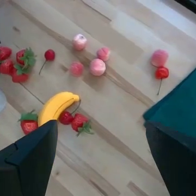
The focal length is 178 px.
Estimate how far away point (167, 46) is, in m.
0.371
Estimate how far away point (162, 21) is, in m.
0.383
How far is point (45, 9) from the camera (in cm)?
40.0
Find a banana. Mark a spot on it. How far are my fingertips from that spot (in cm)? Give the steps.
Where the fingertips would meet: pixel (108, 127), depth ~ 10.9 cm
Banana: pixel (57, 107), depth ~ 32.4 cm
Forward = object depth - fingertip depth = 32.4 - 10.9 = 21.5 cm
Right of the fingertips ~ -7.1 cm
Down from the fingertips ~ -0.1 cm
Total distance = sqrt(forward**2 + right**2 + down**2) = sqrt(21.5**2 + (-7.1)**2 + (-0.1)**2) = 22.6 cm
